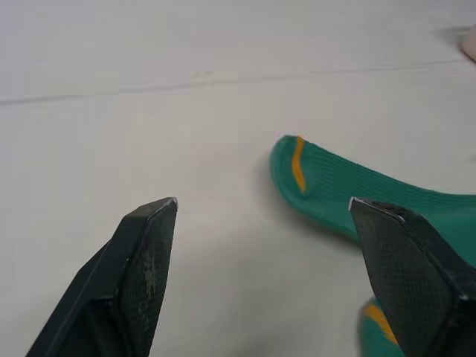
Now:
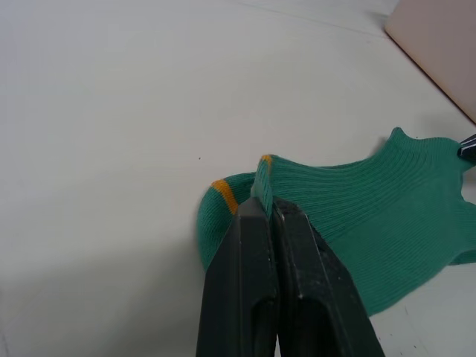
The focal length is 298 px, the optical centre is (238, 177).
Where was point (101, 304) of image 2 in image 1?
out of view
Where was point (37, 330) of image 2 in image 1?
out of view
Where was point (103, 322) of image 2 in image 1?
out of view
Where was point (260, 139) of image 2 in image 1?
hidden
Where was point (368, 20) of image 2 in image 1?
[443, 42]
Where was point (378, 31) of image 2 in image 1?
[458, 53]
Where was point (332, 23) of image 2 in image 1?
[409, 60]
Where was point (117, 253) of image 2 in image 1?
out of view
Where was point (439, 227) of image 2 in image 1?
out of view
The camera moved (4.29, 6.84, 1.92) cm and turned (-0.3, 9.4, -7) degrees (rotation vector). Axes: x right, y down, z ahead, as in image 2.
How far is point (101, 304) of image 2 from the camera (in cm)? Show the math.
In image 1: out of view, so can't triangulate
Depth ~ 9.8 cm
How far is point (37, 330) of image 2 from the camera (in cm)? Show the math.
In image 1: out of view, so can't triangulate
Depth ~ 8.9 cm
